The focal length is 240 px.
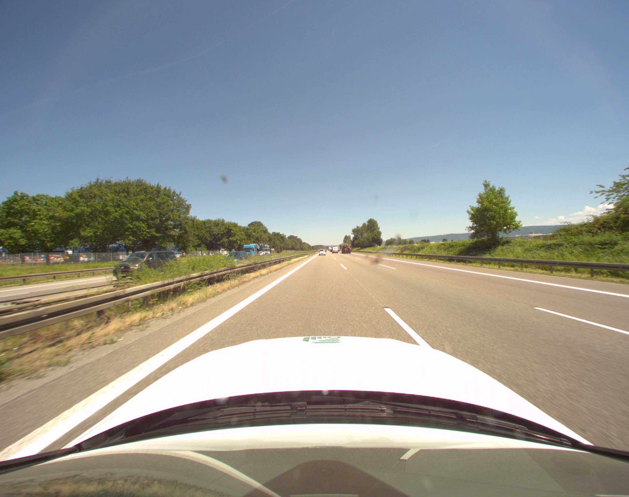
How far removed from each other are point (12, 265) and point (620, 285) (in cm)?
5244

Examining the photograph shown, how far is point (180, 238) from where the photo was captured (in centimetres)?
5761

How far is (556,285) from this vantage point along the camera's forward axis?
362 inches

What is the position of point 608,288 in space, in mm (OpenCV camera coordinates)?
(10295, 1454, 8378)

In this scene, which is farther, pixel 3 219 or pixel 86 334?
pixel 3 219

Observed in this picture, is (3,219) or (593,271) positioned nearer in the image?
(593,271)

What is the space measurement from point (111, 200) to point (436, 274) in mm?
53642

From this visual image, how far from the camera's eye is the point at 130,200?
45.1m

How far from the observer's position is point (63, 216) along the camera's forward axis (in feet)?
121

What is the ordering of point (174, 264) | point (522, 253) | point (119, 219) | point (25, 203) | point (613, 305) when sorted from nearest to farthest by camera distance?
point (613, 305), point (174, 264), point (522, 253), point (119, 219), point (25, 203)

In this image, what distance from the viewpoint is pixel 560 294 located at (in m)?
7.52

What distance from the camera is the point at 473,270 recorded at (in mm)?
15186

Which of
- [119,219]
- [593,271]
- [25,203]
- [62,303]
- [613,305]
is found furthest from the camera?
[25,203]

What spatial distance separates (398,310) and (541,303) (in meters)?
4.06

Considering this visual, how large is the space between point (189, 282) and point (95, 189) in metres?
51.6

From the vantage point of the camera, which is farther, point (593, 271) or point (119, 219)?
point (119, 219)

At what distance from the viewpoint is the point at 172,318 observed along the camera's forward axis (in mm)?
5514

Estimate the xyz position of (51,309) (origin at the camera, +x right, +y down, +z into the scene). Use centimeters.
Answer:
(-411, 94, 361)

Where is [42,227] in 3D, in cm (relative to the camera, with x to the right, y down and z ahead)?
(-5223, -356, 4444)

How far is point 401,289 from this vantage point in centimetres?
869

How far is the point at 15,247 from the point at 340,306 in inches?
3128

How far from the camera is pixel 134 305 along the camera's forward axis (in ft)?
20.0

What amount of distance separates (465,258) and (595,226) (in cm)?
985
